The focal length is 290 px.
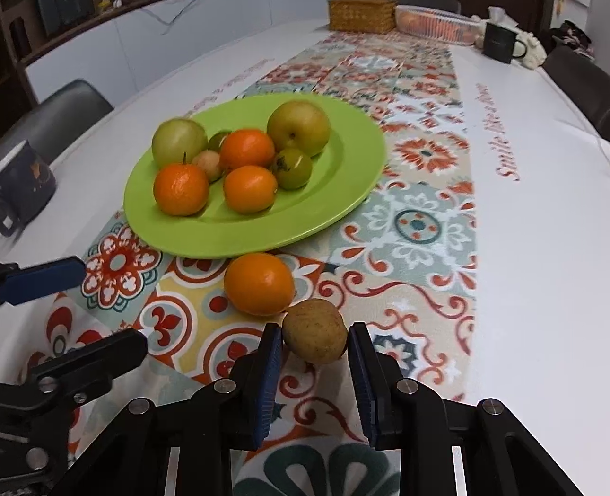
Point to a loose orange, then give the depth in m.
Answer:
[257, 283], 0.137 m

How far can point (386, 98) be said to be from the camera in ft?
1.015

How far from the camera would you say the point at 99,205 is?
0.785 feet

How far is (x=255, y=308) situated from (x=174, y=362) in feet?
0.192

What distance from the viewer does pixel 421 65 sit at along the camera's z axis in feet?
1.329

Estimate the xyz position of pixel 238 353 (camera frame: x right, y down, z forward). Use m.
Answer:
(-0.035, 0.054, 0.142)

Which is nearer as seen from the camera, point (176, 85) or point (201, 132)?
point (201, 132)

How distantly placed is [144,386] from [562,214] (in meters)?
0.337

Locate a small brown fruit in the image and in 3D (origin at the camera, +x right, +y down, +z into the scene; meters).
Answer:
(315, 336), at (0.004, 0.033, 0.105)

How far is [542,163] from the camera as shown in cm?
22.4

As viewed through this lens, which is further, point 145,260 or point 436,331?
point 145,260

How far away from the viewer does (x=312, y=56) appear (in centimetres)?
44.9

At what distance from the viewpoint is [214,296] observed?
6.50 inches

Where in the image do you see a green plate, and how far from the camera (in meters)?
[339, 206], 0.172 meters

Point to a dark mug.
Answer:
(21, 182)

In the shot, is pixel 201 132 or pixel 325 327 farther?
pixel 201 132

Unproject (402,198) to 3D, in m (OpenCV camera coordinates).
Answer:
(0.070, -0.036, 0.200)

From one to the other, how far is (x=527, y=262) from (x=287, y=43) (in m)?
0.651

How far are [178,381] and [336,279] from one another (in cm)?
10.6

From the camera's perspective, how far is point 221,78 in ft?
1.380

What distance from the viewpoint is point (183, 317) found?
0.518ft
